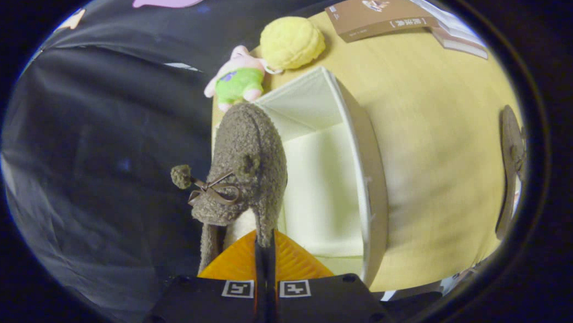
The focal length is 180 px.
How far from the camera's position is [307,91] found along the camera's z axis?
7.54 inches

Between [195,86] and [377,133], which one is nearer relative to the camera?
[377,133]

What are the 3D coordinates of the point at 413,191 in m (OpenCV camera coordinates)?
(0.206, 0.053, 0.233)

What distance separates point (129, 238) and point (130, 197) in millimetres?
166

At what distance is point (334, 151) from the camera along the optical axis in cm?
31.9

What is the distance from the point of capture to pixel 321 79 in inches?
6.70

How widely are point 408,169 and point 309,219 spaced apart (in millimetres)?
211

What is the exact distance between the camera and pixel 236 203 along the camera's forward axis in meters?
0.114

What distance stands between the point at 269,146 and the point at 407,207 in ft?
0.832

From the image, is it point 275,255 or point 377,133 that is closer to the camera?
point 275,255

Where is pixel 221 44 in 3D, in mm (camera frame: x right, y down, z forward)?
(-277, -620, 614)

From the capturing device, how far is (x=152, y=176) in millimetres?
503

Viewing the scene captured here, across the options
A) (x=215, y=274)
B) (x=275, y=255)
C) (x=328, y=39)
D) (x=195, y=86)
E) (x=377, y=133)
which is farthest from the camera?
(x=195, y=86)

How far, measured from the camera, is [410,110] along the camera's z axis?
0.808ft

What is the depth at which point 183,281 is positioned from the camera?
0.055 metres

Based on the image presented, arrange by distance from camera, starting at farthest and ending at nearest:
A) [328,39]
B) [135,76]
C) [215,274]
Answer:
[135,76], [328,39], [215,274]

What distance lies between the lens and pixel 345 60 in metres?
0.328

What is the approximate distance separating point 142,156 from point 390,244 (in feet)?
2.487

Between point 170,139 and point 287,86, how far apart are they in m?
0.602

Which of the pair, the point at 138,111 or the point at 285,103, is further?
the point at 138,111

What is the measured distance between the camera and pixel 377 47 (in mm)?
277

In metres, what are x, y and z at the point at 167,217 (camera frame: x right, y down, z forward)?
(-0.415, 0.228, 0.504)

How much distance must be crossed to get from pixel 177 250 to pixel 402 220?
68.5cm
